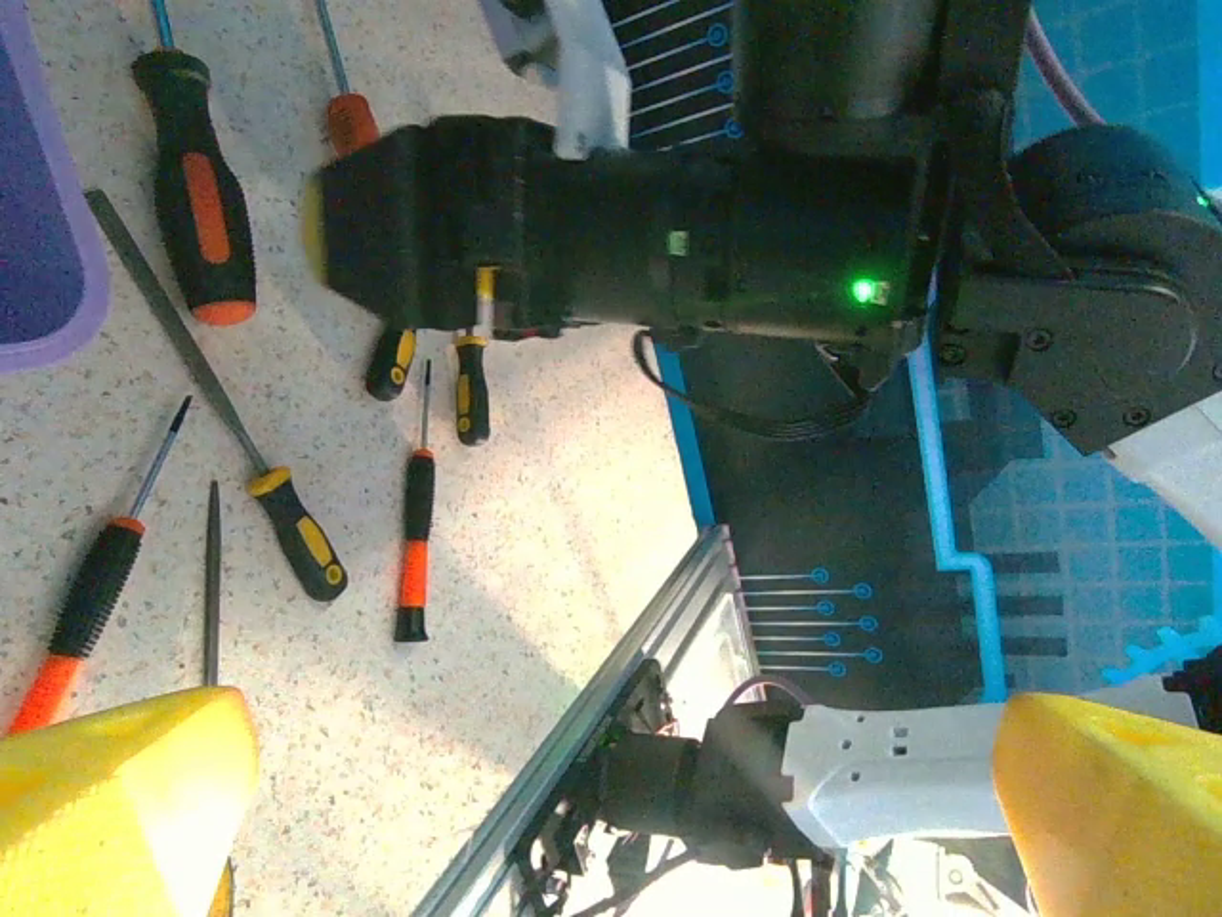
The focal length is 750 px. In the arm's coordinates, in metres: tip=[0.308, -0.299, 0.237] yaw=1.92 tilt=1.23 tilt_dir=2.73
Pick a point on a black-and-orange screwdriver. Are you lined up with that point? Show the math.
Black-and-orange screwdriver: at (197, 191)
Where the gripper would land if it went straight down: left of the picture
Gap right in the picture ≈ 0.041 m
Gap up in the picture ≈ 0.168 m
Picture right, in the arm's axes = (cos(yaw), sin(yaw)) = (cos(1.92), sin(1.92)) = (-0.342, 0.940)
Picture up, in the arm's axes = (-sin(yaw), cos(yaw)) = (-0.940, -0.342)
Move = gap right × picture right + gap up × picture up = 0.041 × (-0.342, 0.940) + 0.168 × (-0.940, -0.342) = (-0.172, -0.019) m
New position = tip + move = (0.308, -0.299) + (-0.172, -0.019) = (0.136, -0.318) m
Distance to move = √((-0.172)² + (-0.019)²) = 0.173 m
Lined up (within 0.02 m)? 0.173 ≥ 0.02, so no
